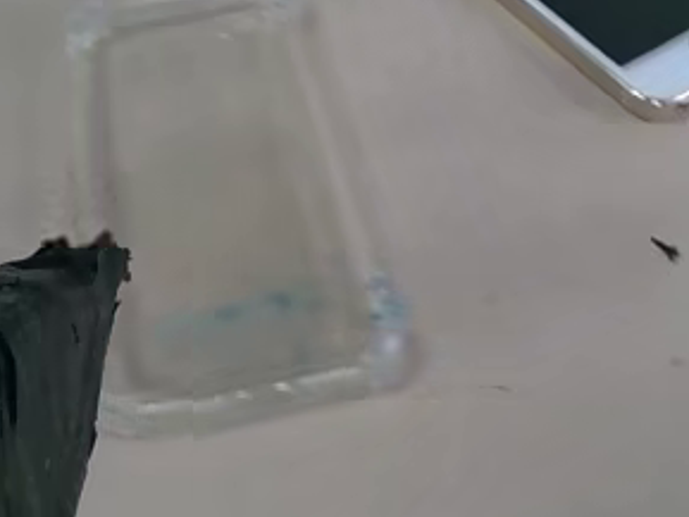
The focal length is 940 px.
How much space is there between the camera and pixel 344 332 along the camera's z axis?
0.634 ft

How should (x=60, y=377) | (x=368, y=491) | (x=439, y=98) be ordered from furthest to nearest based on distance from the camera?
(x=439, y=98) > (x=368, y=491) > (x=60, y=377)

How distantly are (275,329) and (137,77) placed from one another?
0.082 metres

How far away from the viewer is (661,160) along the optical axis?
21.9cm

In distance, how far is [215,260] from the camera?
205 mm

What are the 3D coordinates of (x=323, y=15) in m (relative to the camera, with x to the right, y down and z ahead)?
(-0.006, -0.065, 0.248)

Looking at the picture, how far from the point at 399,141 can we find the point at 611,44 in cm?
6.3

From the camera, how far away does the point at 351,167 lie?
8.60 inches

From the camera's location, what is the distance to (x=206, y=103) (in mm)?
231

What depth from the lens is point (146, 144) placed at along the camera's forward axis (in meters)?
0.223

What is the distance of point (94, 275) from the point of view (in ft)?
0.311

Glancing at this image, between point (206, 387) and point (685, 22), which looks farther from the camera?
point (685, 22)

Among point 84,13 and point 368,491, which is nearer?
point 368,491

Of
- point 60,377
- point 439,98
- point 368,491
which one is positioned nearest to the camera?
point 60,377

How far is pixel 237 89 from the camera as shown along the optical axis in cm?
23.3

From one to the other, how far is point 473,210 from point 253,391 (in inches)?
2.53

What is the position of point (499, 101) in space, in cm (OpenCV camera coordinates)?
(3.8, -3.9, 23.2)

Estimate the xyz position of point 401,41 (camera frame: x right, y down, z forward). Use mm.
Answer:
(15, -57, 243)

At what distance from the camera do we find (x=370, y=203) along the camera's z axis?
0.212 metres

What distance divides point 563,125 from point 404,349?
0.075m

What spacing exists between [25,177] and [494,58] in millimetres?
120

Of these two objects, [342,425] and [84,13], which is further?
[84,13]

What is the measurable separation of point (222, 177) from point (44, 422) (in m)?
0.141
